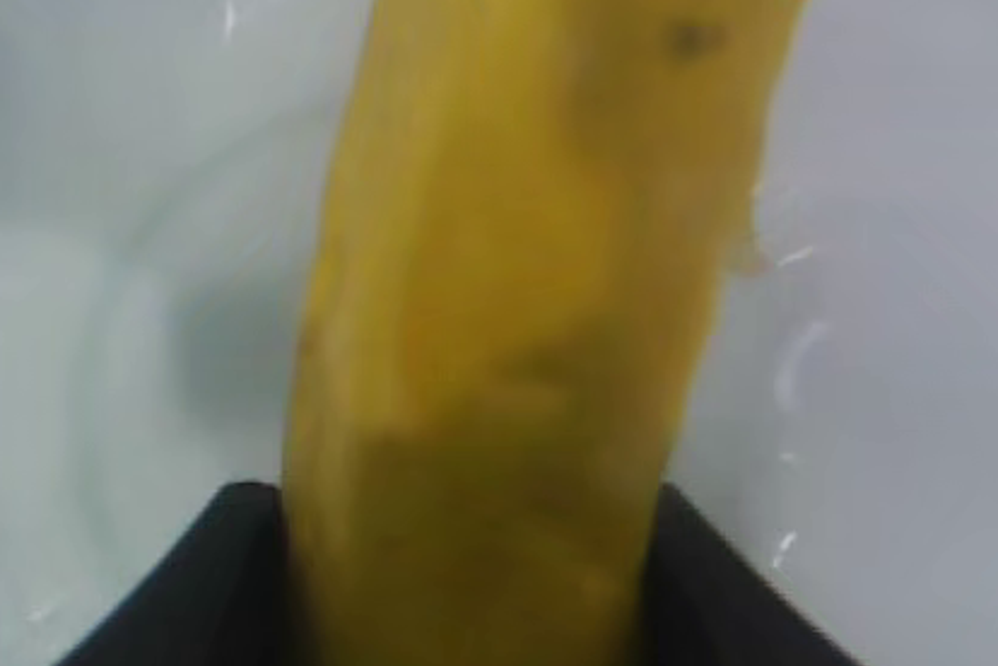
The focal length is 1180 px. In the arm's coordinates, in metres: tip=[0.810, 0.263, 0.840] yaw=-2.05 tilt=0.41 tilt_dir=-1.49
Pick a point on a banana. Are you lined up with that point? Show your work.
Banana: pixel (548, 247)
Going straight down, the gripper lands at: (450, 569)
Gap right in the picture ~ -0.002 m
Gap up in the picture ~ 0.037 m
Picture right, in the arm's axes = (cos(yaw), sin(yaw)) = (cos(-2.05), sin(-2.05)) = (-0.461, -0.887)
Picture up, in the arm's axes = (-sin(yaw), cos(yaw)) = (0.887, -0.461)
Move = gap right * picture right + gap up * picture up = -0.002 * (-0.461, -0.887) + 0.037 * (0.887, -0.461) = (0.034, -0.015) m
Goal = tip + move = (0.810, 0.263) + (0.034, -0.015) = (0.844, 0.248) m
Distance to move = sqrt(0.034**2 + (-0.015)**2) = 0.037 m
Lined up (within 0.02 m)? 0.037 >= 0.02, so no
